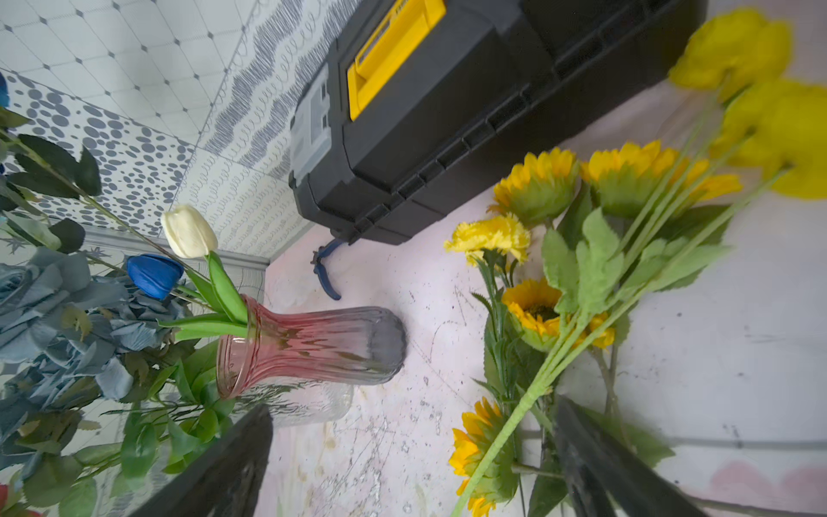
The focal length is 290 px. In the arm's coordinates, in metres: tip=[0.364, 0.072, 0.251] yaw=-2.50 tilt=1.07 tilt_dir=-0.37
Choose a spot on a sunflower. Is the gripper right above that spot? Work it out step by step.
Sunflower: at (535, 192)
Where the gripper would land: (597, 392)
Offset right in the image ≈ 0.000 m
Offset up in the image ≈ 0.154 m
Image right, in the arm's axes = (cos(yaw), sin(yaw)) = (cos(-2.50), sin(-2.50)) = (-0.801, -0.598)
Image up, in the arm's axes = (-sin(yaw), cos(yaw)) = (0.598, -0.801)
Move = offset right × image right + offset up × image up = 0.000 × (-0.801, -0.598) + 0.154 × (0.598, -0.801) = (0.092, -0.123) m
Target = tip + move = (0.364, 0.072) + (0.092, -0.123) = (0.456, -0.051) m
Distance to move = √(0.092² + (-0.123)²) = 0.154 m
Lined up (within 0.02 m)? 0.154 ≥ 0.02, so no
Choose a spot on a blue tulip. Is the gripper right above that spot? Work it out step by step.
Blue tulip: at (153, 272)
Where the gripper would land: (597, 392)
Offset right in the image ≈ -0.278 m
Offset up in the image ≈ 0.092 m
Image right, in the arm's axes = (cos(yaw), sin(yaw)) = (cos(-2.50), sin(-2.50)) = (-0.801, -0.598)
Image up, in the arm's axes = (-sin(yaw), cos(yaw)) = (0.598, -0.801)
Move = offset right × image right + offset up × image up = -0.278 × (-0.801, -0.598) + 0.092 × (0.598, -0.801) = (0.278, 0.093) m
Target = tip + move = (0.364, 0.072) + (0.278, 0.093) = (0.642, 0.165) m
Distance to move = √(0.278² + 0.093²) = 0.293 m
Lined up (within 0.02 m)? 0.293 ≥ 0.02, so no
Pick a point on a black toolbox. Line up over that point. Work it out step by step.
Black toolbox: at (518, 70)
Where the gripper would land: (597, 392)
Offset right in the image ≈ 0.020 m (as if seen from straight overhead; perspective puts the point's pixel left of the landing spot)
Offset up in the image ≈ 0.219 m
Image right, in the arm's axes = (cos(yaw), sin(yaw)) = (cos(-2.50), sin(-2.50)) = (-0.801, -0.598)
Image up, in the arm's axes = (-sin(yaw), cos(yaw)) = (0.598, -0.801)
Move = offset right × image right + offset up × image up = 0.020 × (-0.801, -0.598) + 0.219 × (0.598, -0.801) = (0.115, -0.187) m
Target = tip + move = (0.364, 0.072) + (0.115, -0.187) = (0.479, -0.115) m
Distance to move = √(0.115² + (-0.187)²) = 0.220 m
Lined up to begin with (within 0.02 m)? 0.220 ≥ 0.02, so no
